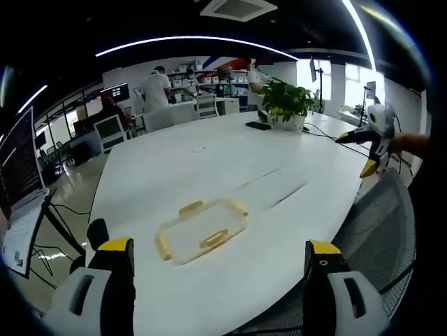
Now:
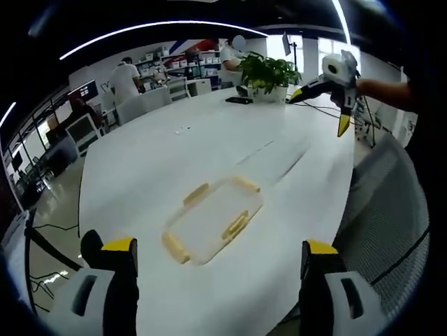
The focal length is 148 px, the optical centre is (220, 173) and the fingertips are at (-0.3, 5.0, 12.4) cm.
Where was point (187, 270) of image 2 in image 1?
[167, 267]
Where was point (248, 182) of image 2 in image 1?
[238, 206]
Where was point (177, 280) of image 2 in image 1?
[157, 272]
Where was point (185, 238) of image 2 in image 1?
[172, 242]
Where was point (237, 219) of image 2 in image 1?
[215, 234]
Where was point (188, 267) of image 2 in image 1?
[169, 265]
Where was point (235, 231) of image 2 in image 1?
[213, 244]
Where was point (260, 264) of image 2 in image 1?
[228, 276]
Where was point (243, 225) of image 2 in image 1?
[222, 241]
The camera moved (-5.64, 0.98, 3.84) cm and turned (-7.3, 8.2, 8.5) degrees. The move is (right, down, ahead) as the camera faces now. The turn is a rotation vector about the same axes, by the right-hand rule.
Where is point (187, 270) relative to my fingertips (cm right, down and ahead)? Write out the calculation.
Match in image 1: (167, 267)
Lens distortion: too large to triangulate
Estimated depth ~ 18.7 cm
Right of the camera ~ -5.1 cm
Down from the camera ~ 14.9 cm
From the fingertips = (right, down, depth) - fingertips = (-5.1, 14.9, 18.7) - (-0.3, 5.0, 12.4) = (-4.8, 9.9, 6.3) cm
Between the fingers? no
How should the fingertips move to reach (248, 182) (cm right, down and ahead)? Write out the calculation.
Match in image 1: (238, 206)
Lens distortion: small
Without the rotation = (238, 206) rotated by (7.3, -8.2, -8.5) degrees = (220, 185)
Shift in x = 220 - 248 = -28 px
Pixels from centre = 220 - 220 = 0 px
Depth = (focal length * move right - pixels from centre * move ahead) / shift = (148 * (-5.64) - 0 * 3.84) / (-28) = (-834.72 - 0) / (-28) = -834.72 / (-28) = 29.8 cm
Right of the camera = (x - centre x) * depth / focal length = (248 - 220) * 29.8 / 148 = 5.6 cm
Down from the camera = (y - centre y) * depth / focal length = (182 - 173) * 29.8 / 148 = 1.8 cm
From the fingertips = (right, down, depth) - fingertips = (5.6, 1.8, 29.8) - (-0.3, 5.0, 12.4) = (5.9, -3.2, 17.4) cm
Between the fingers? no
